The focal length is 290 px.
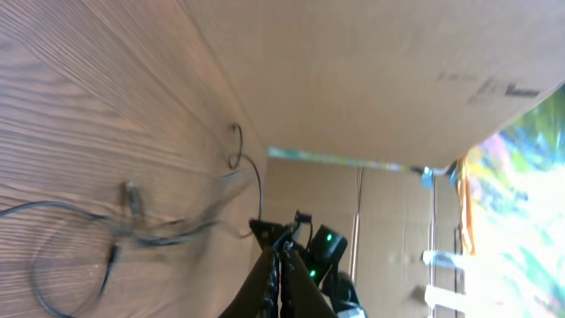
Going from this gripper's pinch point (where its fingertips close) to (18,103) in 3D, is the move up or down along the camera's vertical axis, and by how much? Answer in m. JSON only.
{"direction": "up", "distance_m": 0.086}

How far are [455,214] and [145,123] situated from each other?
1266mm

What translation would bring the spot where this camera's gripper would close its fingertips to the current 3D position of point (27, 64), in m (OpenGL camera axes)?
(-0.242, 0.125, -0.175)

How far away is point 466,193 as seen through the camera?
4.019 ft

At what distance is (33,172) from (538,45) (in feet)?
2.543

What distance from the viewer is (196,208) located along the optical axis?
657mm

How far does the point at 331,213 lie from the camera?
127.5 cm

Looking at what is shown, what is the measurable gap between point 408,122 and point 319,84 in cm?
33.1

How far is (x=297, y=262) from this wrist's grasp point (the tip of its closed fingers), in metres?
0.018

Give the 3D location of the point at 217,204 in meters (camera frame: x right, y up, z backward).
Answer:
(-0.177, -0.120, -0.776)

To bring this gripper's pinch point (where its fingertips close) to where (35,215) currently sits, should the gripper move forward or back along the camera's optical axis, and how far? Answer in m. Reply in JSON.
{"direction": "forward", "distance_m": 0.197}

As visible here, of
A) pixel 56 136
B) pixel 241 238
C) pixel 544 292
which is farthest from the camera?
pixel 544 292

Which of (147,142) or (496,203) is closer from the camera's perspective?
(147,142)

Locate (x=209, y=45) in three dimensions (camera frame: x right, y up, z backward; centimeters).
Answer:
(-16.2, 25.3, -63.1)

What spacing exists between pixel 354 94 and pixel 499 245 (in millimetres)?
965

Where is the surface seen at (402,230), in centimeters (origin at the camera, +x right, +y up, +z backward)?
(51.2, -30.2, -123.1)

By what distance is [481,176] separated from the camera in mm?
1235

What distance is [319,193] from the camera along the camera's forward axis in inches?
51.28

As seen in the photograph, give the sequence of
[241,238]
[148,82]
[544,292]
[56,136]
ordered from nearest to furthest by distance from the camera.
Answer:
[56,136], [148,82], [241,238], [544,292]

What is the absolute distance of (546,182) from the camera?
1.210 m

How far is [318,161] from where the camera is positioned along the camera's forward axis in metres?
1.336

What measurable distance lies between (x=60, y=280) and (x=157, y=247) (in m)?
0.192

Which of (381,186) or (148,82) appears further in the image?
(381,186)

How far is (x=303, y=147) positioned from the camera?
1246mm

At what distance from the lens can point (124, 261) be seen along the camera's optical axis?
17.05 inches

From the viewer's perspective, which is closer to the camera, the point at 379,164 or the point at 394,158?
the point at 394,158

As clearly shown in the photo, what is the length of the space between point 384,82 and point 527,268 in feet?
3.483
